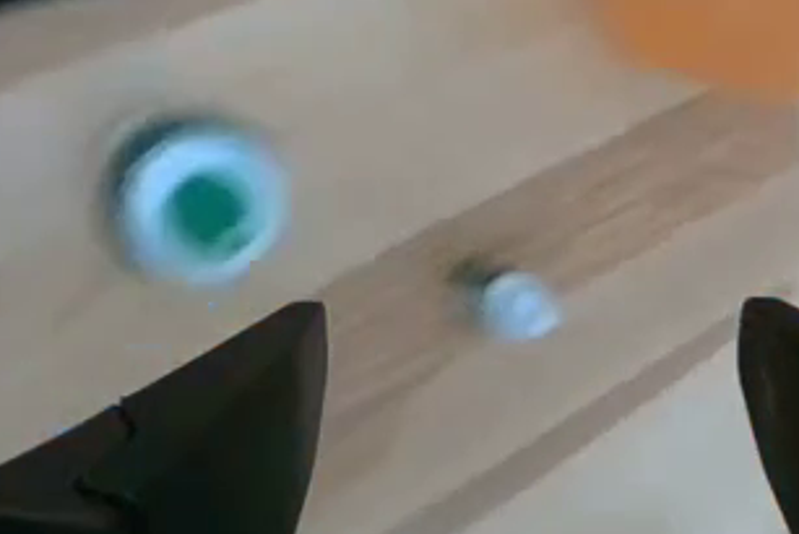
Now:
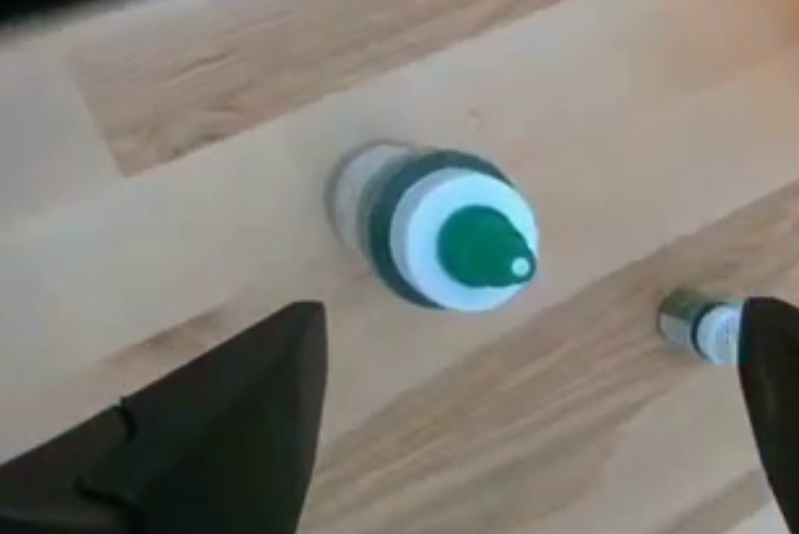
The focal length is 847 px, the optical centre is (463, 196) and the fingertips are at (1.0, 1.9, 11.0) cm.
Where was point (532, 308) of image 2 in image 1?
[321, 277]
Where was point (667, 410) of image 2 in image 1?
[460, 374]
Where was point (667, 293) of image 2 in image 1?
[459, 260]
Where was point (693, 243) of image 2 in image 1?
[483, 214]
